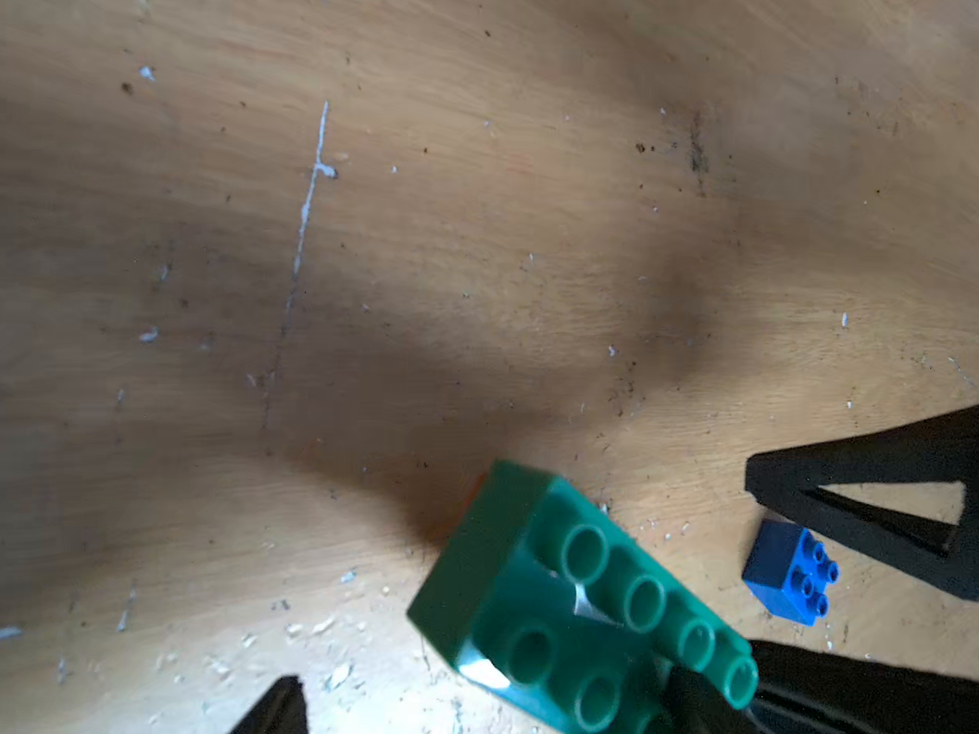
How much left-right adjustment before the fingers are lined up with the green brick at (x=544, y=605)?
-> Right: 0.5 inches.
